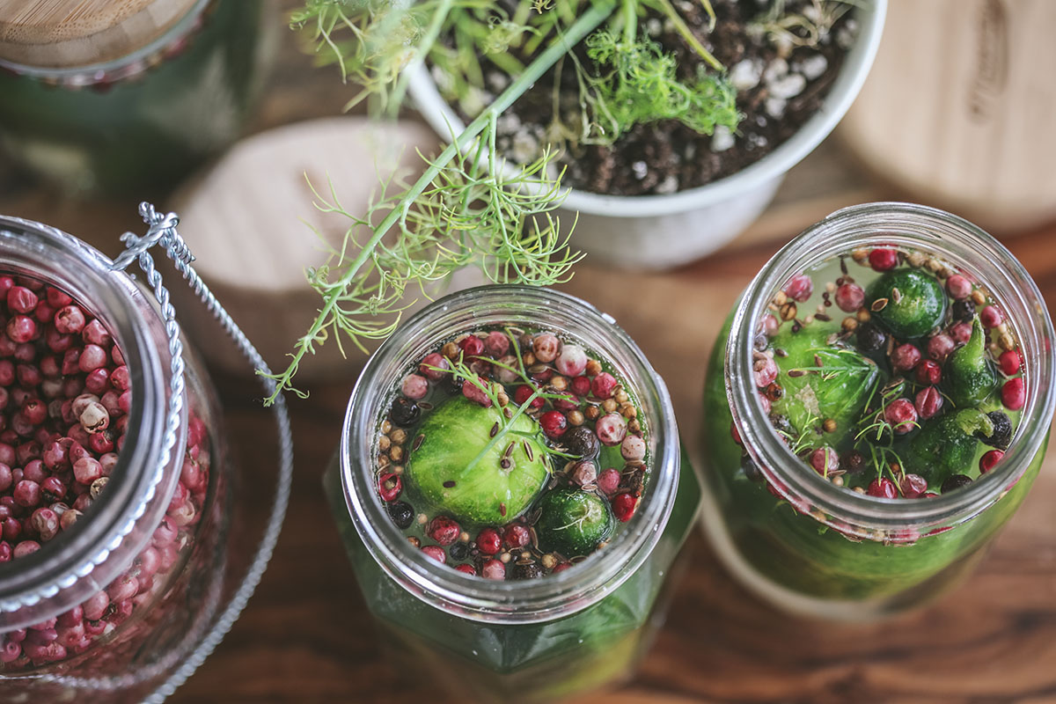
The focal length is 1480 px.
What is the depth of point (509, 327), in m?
0.374
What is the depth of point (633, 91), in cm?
39.9
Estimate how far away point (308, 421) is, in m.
0.468
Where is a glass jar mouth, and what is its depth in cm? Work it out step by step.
Position in the image: (459, 583)
Opposite edges: (472, 289), (535, 620)
Span in the image = √((535 − 472)² + (620 − 289)²) = 337 px
True span ≈ 7.9 cm
Depth = focal length × true span ÷ span in the image = 1480 × 7.9 ÷ 337 = 34.7 cm
